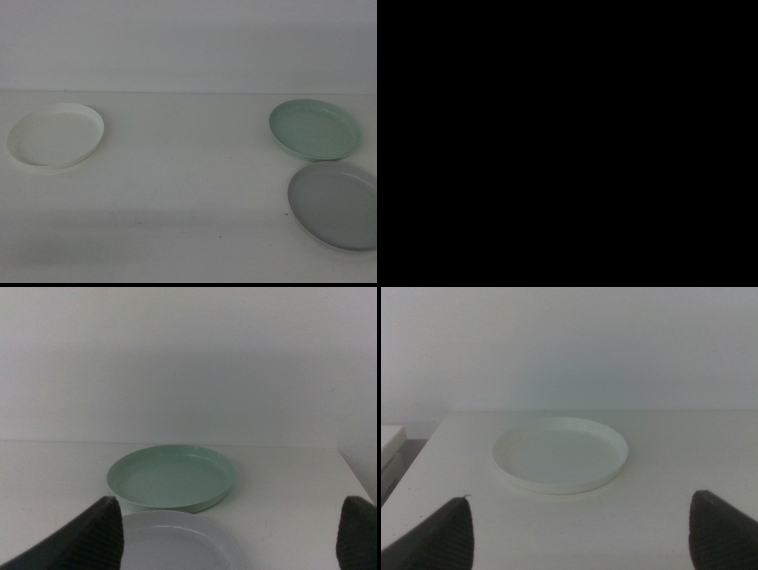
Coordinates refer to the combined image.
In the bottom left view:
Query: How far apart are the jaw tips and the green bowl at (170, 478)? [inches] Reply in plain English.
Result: From the end effector fingertips to the green bowl at (170, 478) it is 17.0in.
